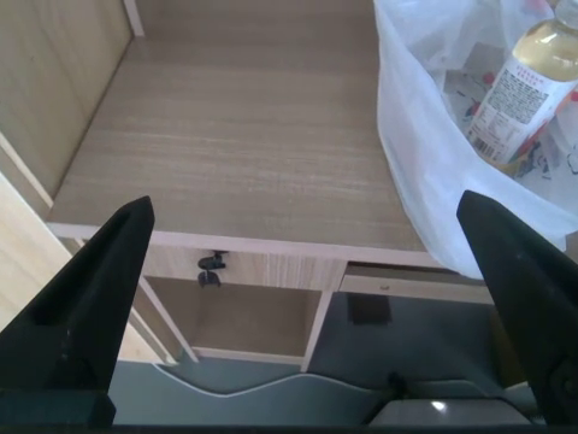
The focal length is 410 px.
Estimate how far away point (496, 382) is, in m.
1.013
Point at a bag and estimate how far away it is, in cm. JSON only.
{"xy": [448, 40], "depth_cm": 51.5}
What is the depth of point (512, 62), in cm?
37.5
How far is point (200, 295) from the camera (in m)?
0.976
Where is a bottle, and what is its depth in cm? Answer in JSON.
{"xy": [558, 50], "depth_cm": 34.2}
